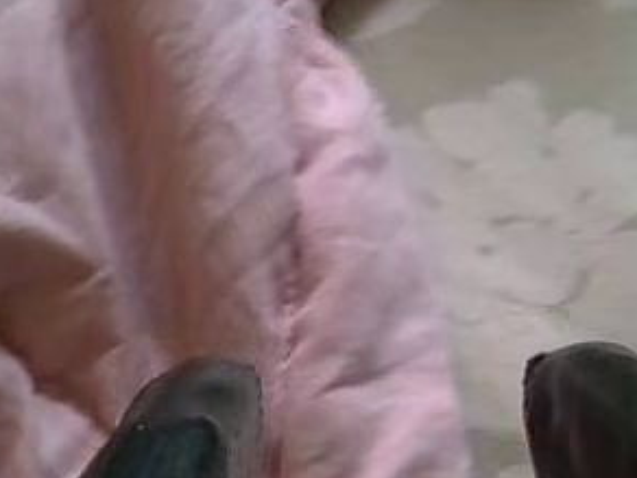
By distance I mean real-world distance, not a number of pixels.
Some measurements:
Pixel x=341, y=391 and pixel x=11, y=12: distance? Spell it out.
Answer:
Twelve centimetres
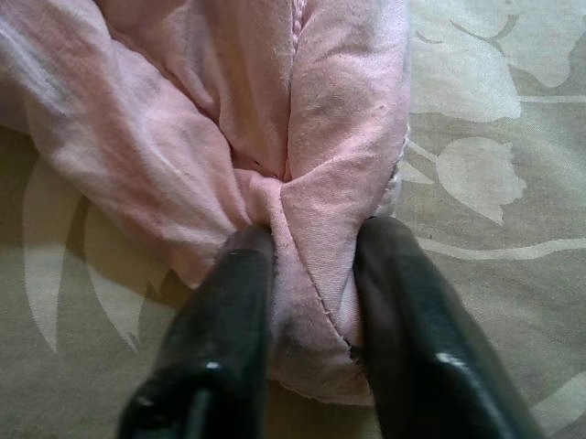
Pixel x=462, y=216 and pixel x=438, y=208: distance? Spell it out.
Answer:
One centimetre
